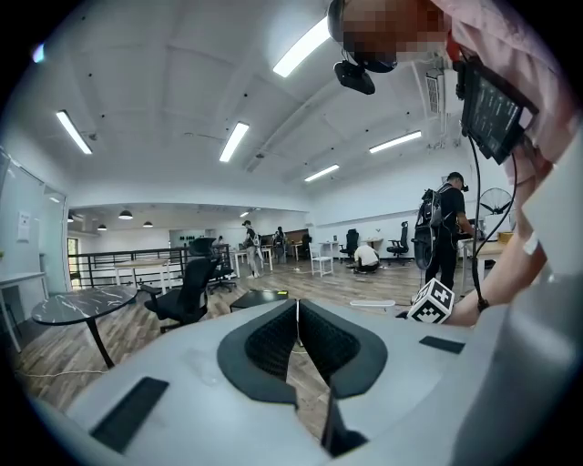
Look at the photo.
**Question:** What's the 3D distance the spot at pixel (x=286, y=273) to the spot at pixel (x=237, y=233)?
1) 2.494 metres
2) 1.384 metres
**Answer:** 1) 2.494 metres

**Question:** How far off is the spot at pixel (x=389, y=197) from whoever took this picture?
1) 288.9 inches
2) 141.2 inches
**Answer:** 2) 141.2 inches

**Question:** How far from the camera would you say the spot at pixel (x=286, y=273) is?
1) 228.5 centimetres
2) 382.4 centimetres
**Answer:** 2) 382.4 centimetres

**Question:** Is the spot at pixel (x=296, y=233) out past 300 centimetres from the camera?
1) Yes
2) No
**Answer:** 1) Yes

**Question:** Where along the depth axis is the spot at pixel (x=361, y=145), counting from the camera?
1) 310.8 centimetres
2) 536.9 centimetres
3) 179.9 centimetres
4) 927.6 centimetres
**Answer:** 1) 310.8 centimetres

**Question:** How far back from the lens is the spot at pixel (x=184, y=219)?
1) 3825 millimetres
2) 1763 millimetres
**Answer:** 1) 3825 millimetres

